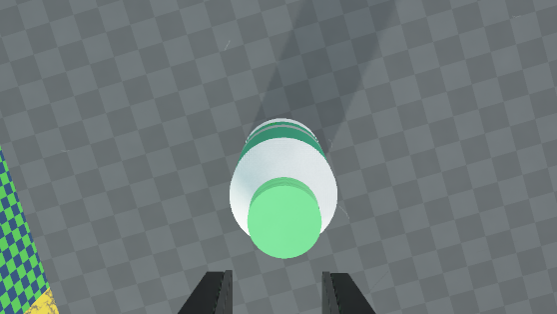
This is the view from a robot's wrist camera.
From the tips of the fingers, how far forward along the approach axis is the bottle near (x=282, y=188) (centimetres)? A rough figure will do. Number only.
6

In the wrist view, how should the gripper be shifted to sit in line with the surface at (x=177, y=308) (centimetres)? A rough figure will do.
left 7; down 10

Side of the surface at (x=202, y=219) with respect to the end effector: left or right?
left

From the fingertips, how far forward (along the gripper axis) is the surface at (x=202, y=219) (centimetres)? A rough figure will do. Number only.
18

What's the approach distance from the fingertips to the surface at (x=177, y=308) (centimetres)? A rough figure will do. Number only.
18

